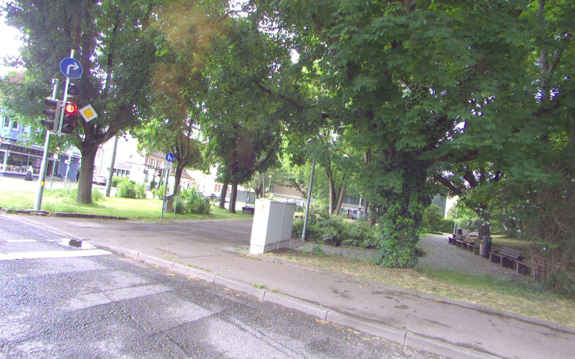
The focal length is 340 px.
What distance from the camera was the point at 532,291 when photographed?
8029 mm

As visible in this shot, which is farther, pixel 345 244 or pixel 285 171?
pixel 285 171

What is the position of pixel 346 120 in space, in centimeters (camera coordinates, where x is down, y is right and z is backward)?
(-128, 134, -782)

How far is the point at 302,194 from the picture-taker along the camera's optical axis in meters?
71.6

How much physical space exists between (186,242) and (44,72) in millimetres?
11972

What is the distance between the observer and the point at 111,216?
12.9 m

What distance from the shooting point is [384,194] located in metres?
8.68

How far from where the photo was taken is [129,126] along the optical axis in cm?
1693

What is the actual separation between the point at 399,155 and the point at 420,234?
6.17 feet

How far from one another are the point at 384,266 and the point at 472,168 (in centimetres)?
322

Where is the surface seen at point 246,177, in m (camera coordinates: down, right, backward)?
(-0.17, -3.28, -27.19)

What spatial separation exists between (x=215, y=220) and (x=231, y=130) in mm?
5633

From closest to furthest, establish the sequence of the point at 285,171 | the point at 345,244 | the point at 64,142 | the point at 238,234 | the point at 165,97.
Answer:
the point at 165,97
the point at 238,234
the point at 345,244
the point at 64,142
the point at 285,171

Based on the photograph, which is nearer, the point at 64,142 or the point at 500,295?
the point at 500,295

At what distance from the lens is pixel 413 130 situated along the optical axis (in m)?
6.28

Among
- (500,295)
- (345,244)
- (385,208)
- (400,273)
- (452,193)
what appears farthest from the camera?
(452,193)

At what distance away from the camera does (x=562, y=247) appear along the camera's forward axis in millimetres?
7720

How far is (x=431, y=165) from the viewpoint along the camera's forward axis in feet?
27.6

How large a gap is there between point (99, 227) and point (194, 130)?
21.1 m

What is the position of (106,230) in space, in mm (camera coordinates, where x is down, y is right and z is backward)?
(1401, -5168, -9750)

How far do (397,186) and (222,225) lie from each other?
1053 centimetres

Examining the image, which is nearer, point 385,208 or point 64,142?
point 385,208

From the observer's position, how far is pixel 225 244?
1006cm
